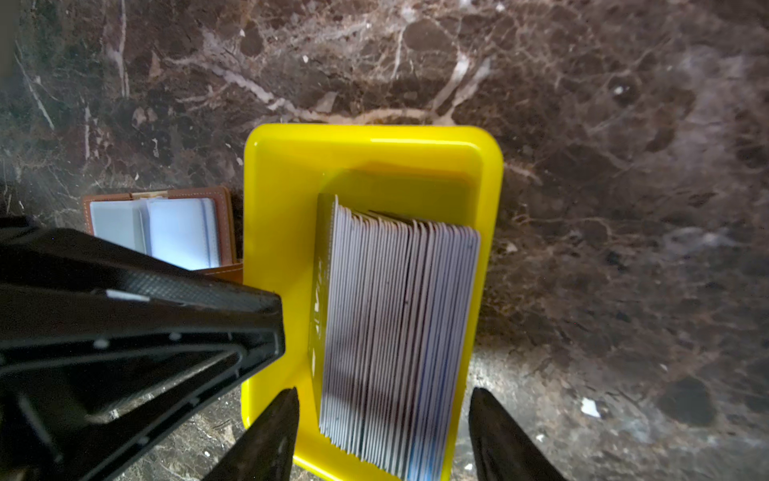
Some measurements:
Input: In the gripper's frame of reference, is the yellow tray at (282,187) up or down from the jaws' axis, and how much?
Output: 5.7 centimetres up
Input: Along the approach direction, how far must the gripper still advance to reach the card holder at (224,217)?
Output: 9.3 centimetres
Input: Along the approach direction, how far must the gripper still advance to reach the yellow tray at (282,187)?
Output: 5.5 centimetres
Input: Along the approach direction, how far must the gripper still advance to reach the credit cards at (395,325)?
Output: 0.7 centimetres
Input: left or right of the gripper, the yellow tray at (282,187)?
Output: Left
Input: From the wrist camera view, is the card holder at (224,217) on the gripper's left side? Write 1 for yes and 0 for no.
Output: 1
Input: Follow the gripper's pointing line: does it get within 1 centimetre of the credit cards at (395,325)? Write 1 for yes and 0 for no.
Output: 0
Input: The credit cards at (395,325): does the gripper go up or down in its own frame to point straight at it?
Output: Up
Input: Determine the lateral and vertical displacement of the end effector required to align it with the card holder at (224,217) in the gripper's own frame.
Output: 9.3 centimetres left, then 3.1 centimetres up
